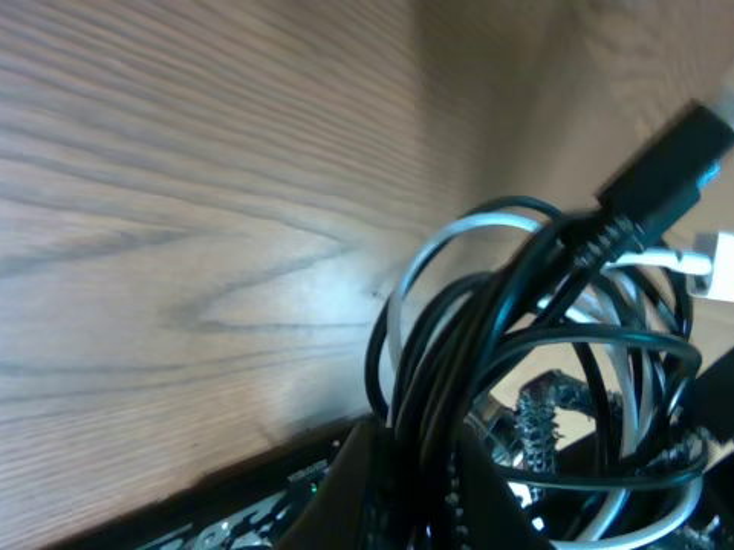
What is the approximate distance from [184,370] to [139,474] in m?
0.081

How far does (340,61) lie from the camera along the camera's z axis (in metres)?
0.204

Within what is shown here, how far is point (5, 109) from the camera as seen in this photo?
0.142 m

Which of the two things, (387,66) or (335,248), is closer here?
(387,66)

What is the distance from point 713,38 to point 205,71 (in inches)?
24.22

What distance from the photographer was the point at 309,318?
315 mm

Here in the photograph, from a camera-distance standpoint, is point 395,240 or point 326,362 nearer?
point 395,240

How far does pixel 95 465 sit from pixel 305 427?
0.179 metres

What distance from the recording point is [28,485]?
24.0 cm

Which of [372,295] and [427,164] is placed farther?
[372,295]

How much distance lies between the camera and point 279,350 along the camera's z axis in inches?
12.38

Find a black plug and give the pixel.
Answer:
(675, 153)

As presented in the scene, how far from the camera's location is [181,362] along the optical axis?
25.8cm

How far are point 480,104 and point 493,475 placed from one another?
0.869 ft

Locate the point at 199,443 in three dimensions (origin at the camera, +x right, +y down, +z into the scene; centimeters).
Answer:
(-10.3, 10.5, 31.8)

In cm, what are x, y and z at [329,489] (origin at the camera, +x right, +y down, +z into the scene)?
(-0.5, 2.9, 6.8)

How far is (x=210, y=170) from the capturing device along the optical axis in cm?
19.7

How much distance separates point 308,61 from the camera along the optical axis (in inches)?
7.66
